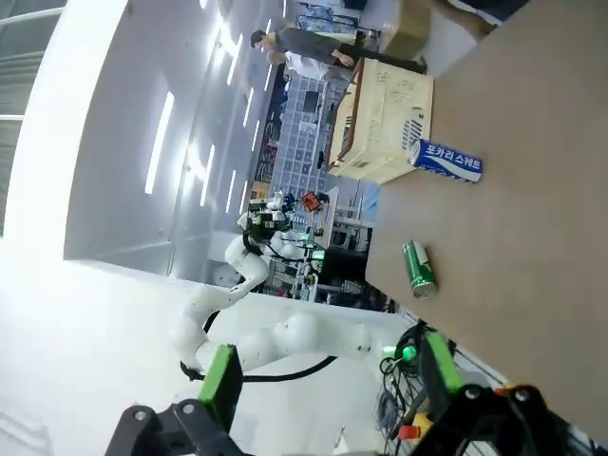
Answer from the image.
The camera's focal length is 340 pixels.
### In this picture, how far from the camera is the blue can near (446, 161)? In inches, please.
20.5

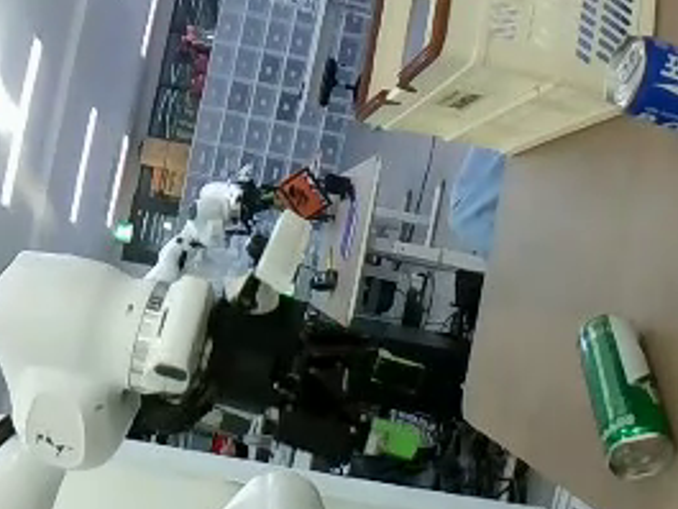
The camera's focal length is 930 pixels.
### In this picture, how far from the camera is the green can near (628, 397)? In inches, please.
25.1

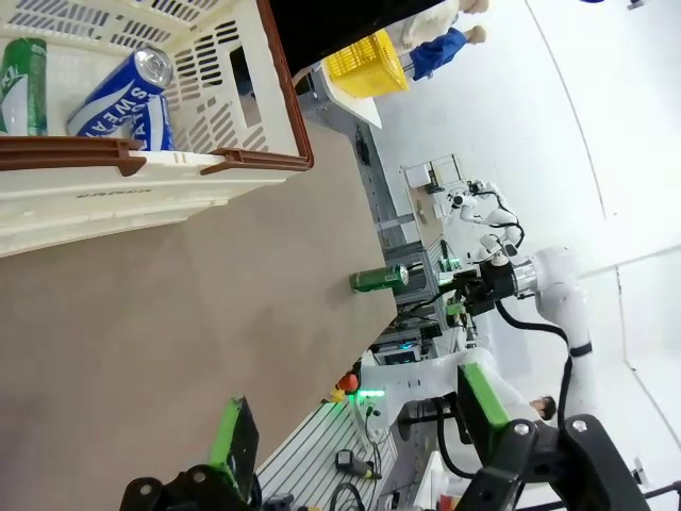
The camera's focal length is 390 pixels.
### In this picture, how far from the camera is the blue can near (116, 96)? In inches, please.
12.0

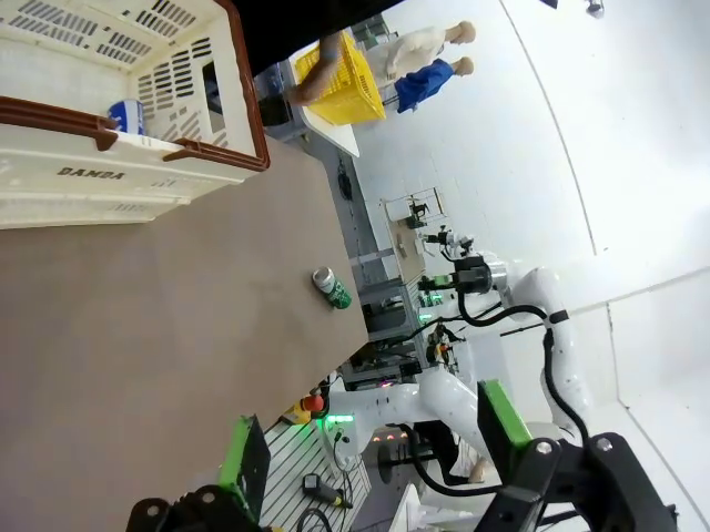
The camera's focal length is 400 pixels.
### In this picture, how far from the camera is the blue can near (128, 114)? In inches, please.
17.2

